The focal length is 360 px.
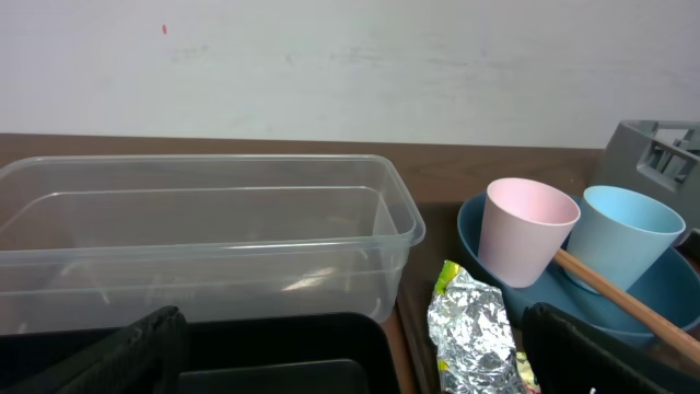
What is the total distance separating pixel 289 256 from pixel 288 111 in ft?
1.305

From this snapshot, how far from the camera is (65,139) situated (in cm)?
56.0

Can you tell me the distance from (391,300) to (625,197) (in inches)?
9.71

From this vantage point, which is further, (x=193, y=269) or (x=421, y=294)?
(x=421, y=294)

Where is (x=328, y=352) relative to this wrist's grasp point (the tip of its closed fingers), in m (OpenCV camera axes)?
(-0.017, 0.079, 0.162)

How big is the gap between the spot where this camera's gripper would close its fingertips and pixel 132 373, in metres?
0.050

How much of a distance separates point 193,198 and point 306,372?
0.188 m

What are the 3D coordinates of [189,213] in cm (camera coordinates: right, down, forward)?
(-15.6, 1.6, 34.0)

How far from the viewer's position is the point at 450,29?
53.8 centimetres

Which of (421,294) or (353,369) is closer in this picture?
(353,369)

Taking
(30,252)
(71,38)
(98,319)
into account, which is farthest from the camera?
(71,38)

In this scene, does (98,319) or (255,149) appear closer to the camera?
(98,319)

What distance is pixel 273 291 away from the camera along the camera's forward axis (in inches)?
9.94

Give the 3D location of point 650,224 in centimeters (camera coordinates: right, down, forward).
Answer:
(26.7, 2.4, 31.6)

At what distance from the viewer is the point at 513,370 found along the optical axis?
250 millimetres

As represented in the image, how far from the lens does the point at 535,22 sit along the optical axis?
54.4 cm

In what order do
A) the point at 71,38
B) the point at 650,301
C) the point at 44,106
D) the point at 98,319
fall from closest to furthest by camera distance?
the point at 98,319
the point at 650,301
the point at 71,38
the point at 44,106

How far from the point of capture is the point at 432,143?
0.633 m

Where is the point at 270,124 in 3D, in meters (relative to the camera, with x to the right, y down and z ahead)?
(-0.136, -0.122, 0.589)

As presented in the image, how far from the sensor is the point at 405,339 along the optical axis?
0.280 m

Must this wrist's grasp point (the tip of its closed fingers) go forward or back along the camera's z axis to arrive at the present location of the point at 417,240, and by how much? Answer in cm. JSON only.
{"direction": "forward", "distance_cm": 14.5}

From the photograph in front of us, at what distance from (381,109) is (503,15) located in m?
0.231

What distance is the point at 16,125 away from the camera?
55.4cm

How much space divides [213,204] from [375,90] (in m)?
0.342

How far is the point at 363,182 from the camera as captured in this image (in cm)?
34.8

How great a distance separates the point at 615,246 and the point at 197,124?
574mm

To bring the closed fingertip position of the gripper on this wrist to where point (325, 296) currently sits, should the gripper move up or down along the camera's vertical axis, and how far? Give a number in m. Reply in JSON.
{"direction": "down", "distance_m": 0.039}
